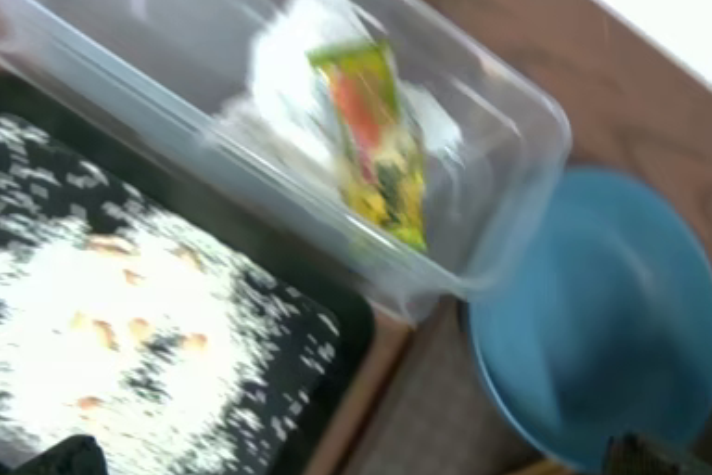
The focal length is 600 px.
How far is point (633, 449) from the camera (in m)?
0.089
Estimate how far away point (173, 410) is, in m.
0.353
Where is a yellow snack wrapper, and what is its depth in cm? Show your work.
Pixel: (379, 160)
Edge pixels: (338, 158), (417, 139)
Apparent size = √((417 − 338)² + (158 − 139)²) = 81 px
Actual size ≈ 5.2 cm
Depth = focal length × actual size ÷ apparent size = 600 × 5.2 ÷ 81 = 38.5 cm
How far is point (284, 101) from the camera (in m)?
0.391
